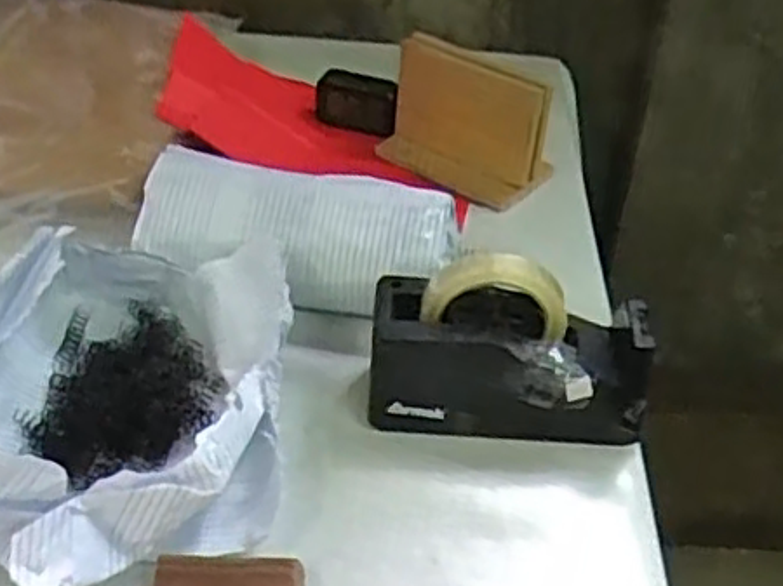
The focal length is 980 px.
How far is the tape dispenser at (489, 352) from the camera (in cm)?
71.2
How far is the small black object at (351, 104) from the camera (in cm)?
103.5
